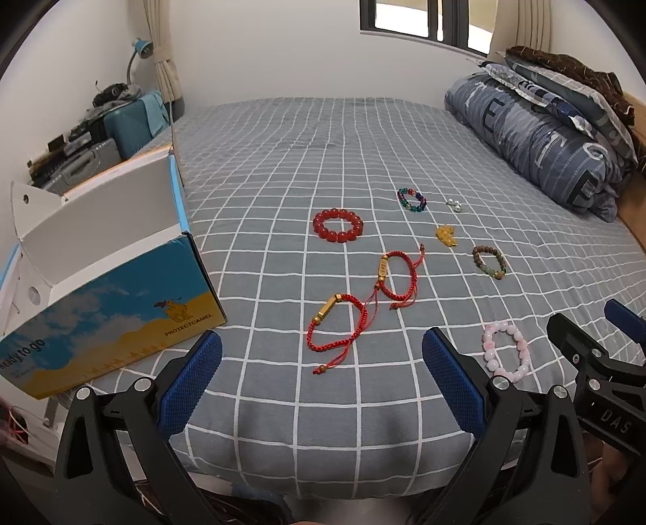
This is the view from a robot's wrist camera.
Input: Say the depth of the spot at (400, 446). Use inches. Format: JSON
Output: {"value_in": 5.8}
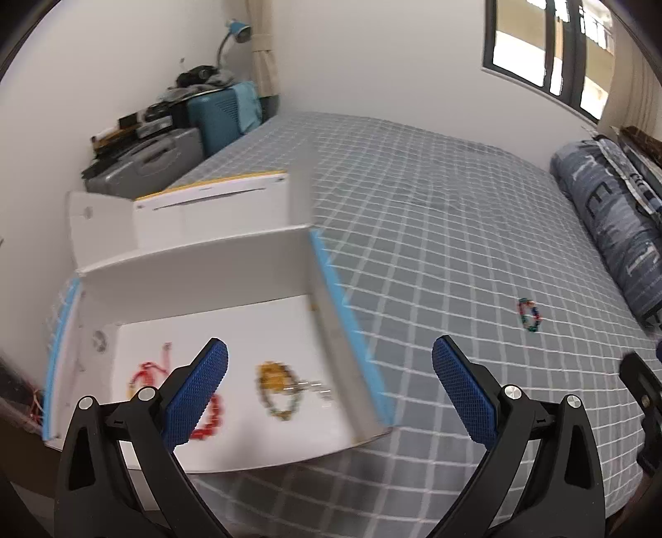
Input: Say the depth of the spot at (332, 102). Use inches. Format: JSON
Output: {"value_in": 40.5}
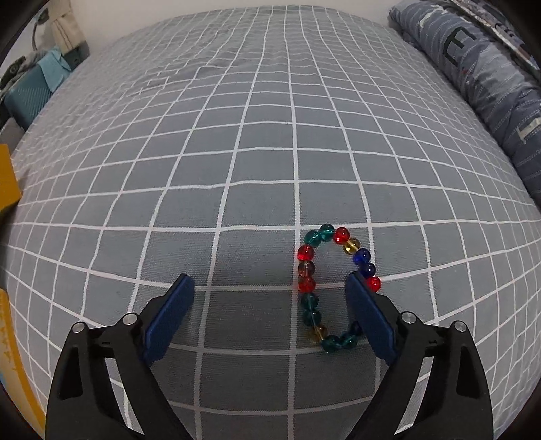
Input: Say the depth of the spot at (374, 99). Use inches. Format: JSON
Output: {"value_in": 9.1}
